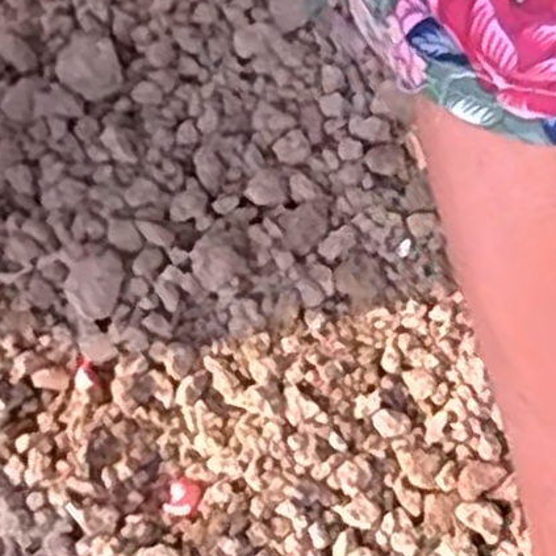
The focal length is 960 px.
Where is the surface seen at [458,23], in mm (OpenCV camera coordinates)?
(40, -57, 213)

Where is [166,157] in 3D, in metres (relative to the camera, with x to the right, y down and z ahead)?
(-0.053, -0.059, 0.481)

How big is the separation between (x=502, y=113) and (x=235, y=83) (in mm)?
285

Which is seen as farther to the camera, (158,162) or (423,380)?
(158,162)

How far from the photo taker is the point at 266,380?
431 millimetres

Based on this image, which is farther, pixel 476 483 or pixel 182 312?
pixel 182 312

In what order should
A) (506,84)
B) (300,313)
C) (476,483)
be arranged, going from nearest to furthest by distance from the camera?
(506,84), (476,483), (300,313)

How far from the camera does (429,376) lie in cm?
42.7

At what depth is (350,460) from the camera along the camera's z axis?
16.31 inches

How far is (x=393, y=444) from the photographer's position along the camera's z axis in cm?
41.7

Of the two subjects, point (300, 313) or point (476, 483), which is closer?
point (476, 483)

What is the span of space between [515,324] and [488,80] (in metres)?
0.068

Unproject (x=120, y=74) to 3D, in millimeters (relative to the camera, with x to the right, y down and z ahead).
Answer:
(-78, -103, 501)

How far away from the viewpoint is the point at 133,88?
19.58 inches

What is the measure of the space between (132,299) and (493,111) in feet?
0.858

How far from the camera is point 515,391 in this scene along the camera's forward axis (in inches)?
10.37

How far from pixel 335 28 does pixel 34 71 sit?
155mm

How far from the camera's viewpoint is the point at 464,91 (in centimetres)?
22.7

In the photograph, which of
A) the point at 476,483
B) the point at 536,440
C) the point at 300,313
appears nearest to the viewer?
the point at 536,440

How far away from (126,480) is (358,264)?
14.0cm

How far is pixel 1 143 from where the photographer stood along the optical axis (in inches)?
19.42

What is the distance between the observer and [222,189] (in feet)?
1.558

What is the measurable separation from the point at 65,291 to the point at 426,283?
0.165m
